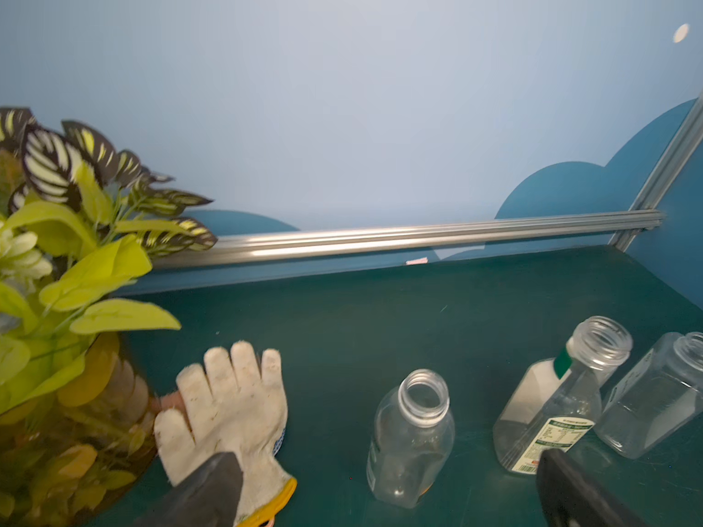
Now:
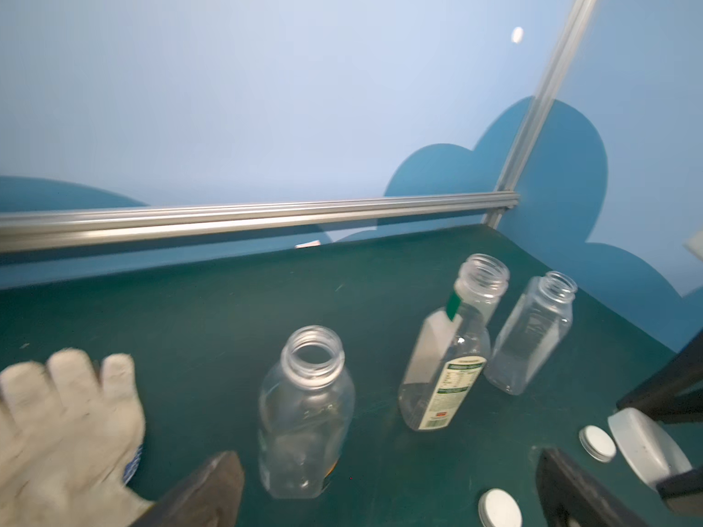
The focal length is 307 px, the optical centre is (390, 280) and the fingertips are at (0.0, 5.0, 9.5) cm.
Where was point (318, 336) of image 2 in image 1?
[428, 379]
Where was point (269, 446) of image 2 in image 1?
[379, 459]
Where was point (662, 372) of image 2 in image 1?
out of view
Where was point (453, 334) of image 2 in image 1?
[560, 386]
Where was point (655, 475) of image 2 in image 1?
out of view
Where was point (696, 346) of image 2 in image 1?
out of view
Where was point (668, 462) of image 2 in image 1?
out of view
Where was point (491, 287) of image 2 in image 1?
[607, 356]
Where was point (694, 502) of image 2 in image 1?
out of view
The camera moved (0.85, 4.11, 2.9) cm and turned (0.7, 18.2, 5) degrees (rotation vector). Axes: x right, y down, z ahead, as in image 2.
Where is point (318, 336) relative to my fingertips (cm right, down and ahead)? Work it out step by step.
Same point in image 1: (428, 379)
Lens distortion: small, but non-square pixels can throw off triangulation
Depth by eye ≈ 21.3 cm
Right of the camera ≈ -5.0 cm
Down from the camera ≈ 3.6 cm
Offset = (right, down, depth) − fingertips = (-5.0, 3.6, 21.3) − (0.0, 5.0, 9.5) = (-5.0, -1.4, 11.8) cm
Would the fingertips close on that exact spot? no
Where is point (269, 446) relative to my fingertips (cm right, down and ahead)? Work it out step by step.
Same point in image 1: (379, 459)
Lens distortion: small, but non-square pixels can throw off triangulation
Depth by eye ≈ 22.7 cm
Right of the camera ≈ -8.9 cm
Down from the camera ≈ 11.4 cm
Offset = (right, down, depth) − fingertips = (-8.9, 11.4, 22.7) − (0.0, 5.0, 9.5) = (-8.9, 6.4, 13.2) cm
Would the fingertips close on that exact spot? no
